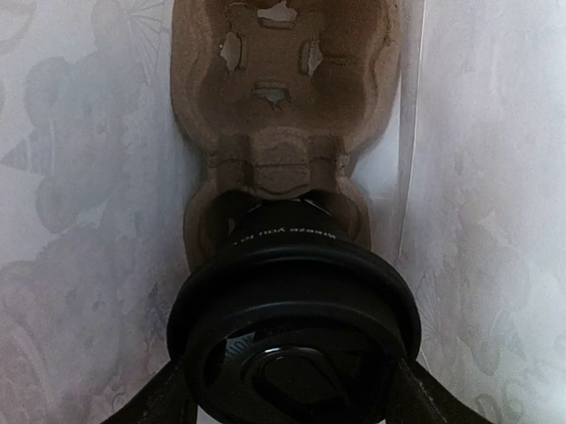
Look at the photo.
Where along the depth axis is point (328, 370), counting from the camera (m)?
0.078 metres
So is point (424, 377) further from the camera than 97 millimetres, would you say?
no
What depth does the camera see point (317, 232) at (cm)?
8.7 centimetres
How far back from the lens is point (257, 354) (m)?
0.075 metres
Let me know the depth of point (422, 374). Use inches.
2.7 inches
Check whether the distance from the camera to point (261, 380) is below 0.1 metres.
yes
